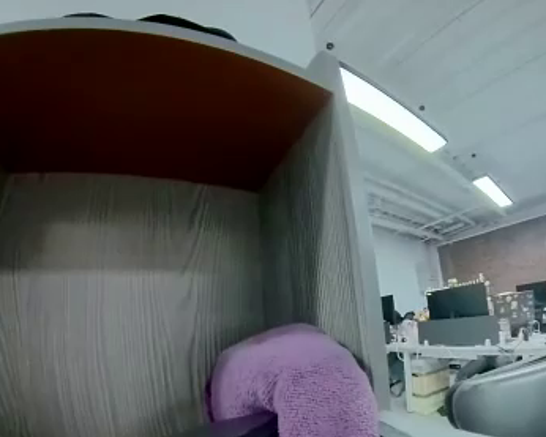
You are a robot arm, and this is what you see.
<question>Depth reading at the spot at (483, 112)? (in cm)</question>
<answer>183cm</answer>
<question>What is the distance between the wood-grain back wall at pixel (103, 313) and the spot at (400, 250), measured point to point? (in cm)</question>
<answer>454cm</answer>
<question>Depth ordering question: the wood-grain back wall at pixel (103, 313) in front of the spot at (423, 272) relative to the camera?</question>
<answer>yes</answer>
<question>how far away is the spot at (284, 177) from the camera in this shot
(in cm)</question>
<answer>20cm</answer>
